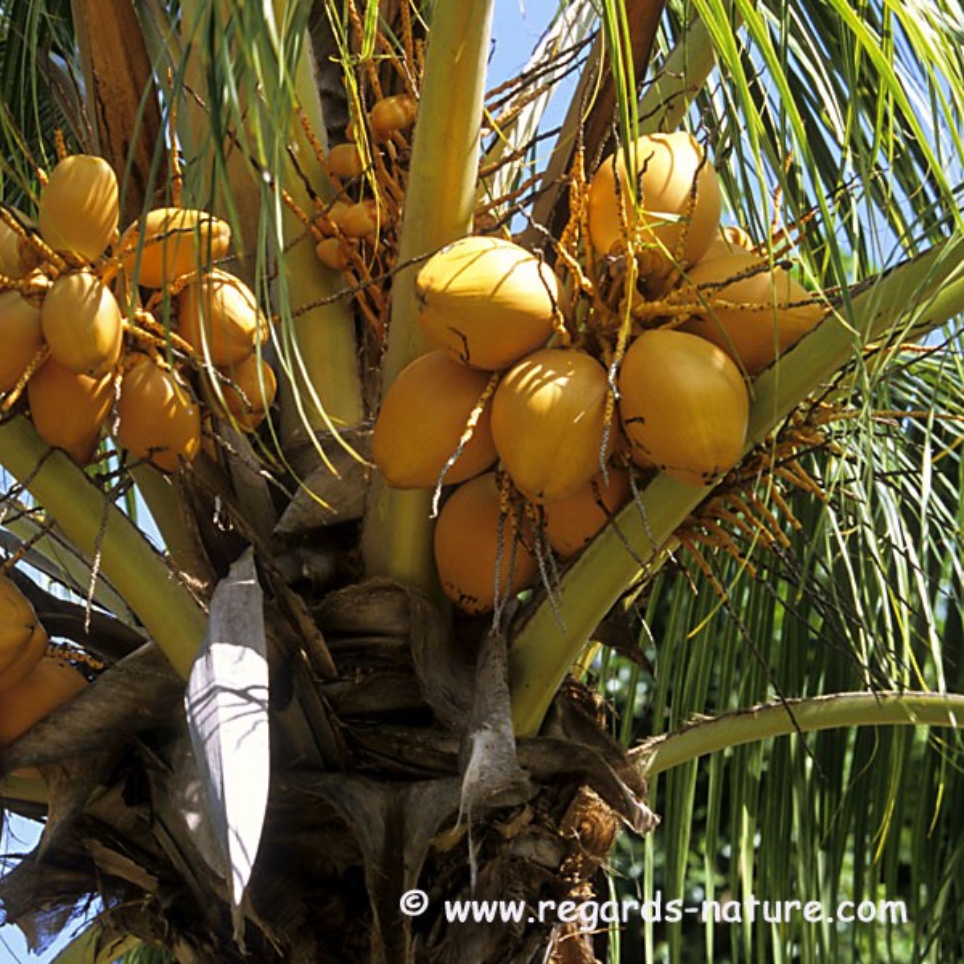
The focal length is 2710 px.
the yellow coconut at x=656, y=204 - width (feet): 0.5
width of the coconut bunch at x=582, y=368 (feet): 1.8
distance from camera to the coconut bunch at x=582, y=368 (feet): 10.4
